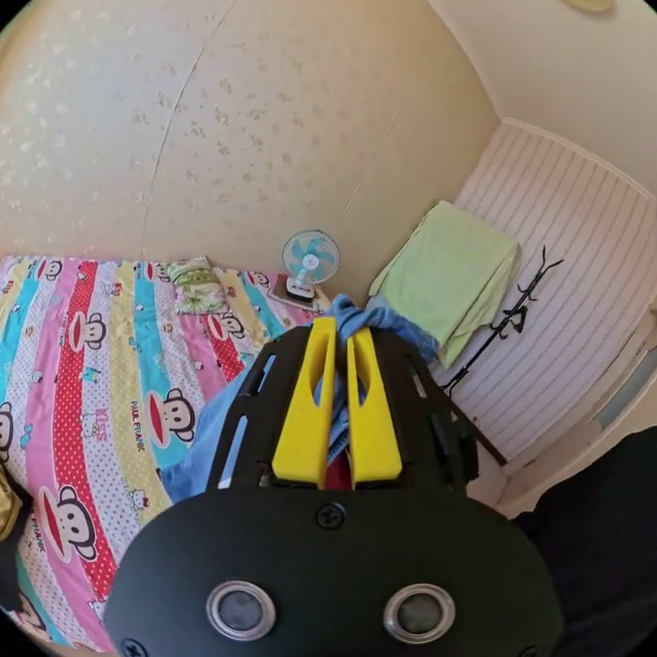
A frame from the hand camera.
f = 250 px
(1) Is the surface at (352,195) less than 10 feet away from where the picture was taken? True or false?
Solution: True.
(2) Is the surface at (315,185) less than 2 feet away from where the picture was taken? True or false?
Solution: False.
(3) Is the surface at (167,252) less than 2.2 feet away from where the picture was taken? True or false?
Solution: False.
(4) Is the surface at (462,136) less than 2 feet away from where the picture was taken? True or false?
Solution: False.
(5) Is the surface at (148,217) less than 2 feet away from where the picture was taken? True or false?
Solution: False.
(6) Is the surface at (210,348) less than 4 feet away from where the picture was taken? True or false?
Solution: True.
